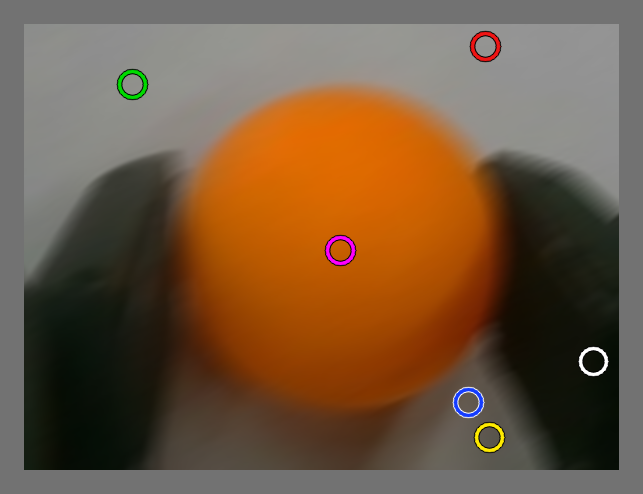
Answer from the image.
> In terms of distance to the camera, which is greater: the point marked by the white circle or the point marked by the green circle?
point marked by the green circle
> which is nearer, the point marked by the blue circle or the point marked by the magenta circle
point marked by the magenta circle
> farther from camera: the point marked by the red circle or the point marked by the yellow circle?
point marked by the red circle
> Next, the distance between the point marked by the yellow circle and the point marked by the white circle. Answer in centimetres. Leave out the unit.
4.7
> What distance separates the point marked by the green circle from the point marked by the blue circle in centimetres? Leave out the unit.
7.5
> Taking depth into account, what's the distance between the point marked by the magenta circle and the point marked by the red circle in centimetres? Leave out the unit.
8.8
